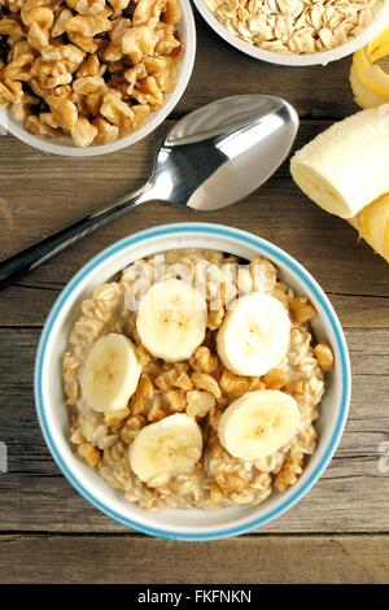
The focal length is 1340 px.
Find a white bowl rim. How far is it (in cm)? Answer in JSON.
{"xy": [278, 258], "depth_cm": 54.7}
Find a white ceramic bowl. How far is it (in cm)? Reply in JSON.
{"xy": [58, 409], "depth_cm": 56.0}
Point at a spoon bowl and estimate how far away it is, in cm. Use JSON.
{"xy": [223, 151], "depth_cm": 58.5}
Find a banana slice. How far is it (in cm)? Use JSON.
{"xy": [254, 335], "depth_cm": 54.0}
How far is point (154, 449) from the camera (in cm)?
53.6
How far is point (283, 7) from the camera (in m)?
0.583
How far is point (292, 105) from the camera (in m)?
0.599
